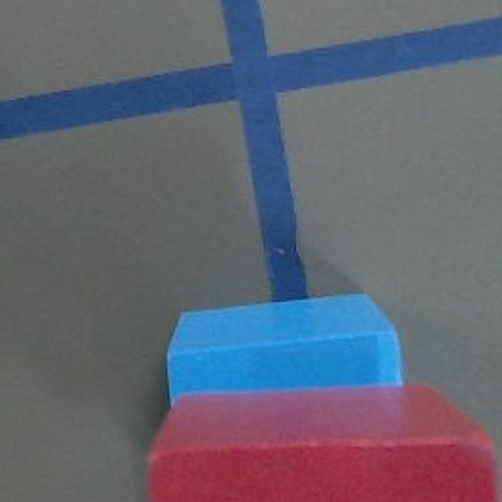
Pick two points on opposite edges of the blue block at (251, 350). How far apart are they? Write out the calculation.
Actual size ~ 4.9 cm
Edge pixels: (168, 357), (398, 338)
Apparent size = sqrt((398 - 168)**2 + (357 - 338)**2) = 231 px
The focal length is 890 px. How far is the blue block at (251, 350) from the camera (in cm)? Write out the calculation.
Depth = focal length * actual size / apparent size = 890 * 4.9 / 231 = 18.9 cm
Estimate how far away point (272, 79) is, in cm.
23.8
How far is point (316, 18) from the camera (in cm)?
23.8
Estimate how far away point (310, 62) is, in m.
0.238
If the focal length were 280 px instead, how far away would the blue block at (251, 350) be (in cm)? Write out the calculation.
Depth = focal length * actual size / apparent size = 280 * 4.9 / 231 = 5.9 cm
